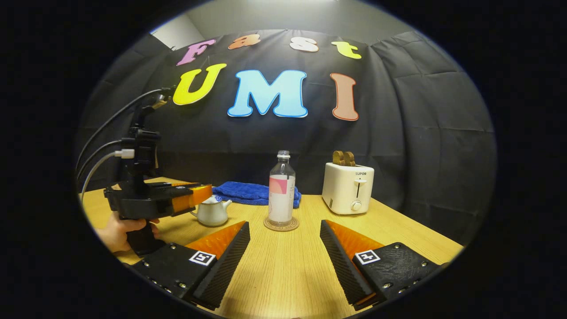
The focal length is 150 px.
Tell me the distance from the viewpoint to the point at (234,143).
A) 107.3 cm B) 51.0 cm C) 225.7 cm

B

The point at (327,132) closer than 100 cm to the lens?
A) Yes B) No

A

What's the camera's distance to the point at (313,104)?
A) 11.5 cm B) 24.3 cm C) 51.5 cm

C

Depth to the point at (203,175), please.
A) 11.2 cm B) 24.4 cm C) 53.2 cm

C

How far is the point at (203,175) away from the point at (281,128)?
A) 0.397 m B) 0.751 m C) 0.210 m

A

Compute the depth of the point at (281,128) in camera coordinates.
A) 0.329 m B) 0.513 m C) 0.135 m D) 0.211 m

B

